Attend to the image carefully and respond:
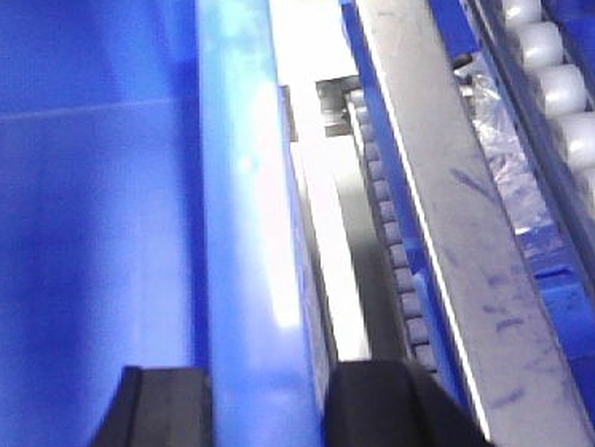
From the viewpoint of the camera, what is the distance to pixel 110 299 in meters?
0.296

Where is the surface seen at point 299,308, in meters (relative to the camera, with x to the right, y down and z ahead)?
(0.000, 0.014, 0.132)

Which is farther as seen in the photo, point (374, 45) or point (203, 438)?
point (374, 45)

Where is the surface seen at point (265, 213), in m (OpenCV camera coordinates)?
(-0.006, -0.002, 0.149)

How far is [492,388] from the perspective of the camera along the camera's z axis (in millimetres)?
302

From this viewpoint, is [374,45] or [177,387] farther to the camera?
[374,45]

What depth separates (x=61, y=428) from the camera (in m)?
0.273

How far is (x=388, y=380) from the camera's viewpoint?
104 millimetres

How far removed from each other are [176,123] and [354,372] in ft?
0.805

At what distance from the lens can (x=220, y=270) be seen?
140 millimetres

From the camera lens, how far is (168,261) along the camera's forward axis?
11.97 inches

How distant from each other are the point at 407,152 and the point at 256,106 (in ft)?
0.715

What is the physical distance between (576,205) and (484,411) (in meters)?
0.145

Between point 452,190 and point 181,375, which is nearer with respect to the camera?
point 181,375

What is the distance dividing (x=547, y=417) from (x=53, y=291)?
18.8 centimetres

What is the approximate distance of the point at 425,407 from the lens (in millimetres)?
97

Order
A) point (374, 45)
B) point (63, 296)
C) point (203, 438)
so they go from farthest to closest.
1. point (374, 45)
2. point (63, 296)
3. point (203, 438)

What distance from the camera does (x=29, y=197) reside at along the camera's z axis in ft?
1.027

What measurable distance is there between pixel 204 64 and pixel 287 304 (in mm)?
65

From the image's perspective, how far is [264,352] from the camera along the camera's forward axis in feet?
0.394

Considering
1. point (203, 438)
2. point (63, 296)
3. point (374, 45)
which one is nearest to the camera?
point (203, 438)

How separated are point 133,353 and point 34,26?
0.126m

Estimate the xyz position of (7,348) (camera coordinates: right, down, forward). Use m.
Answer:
(-0.107, 0.046, 0.287)
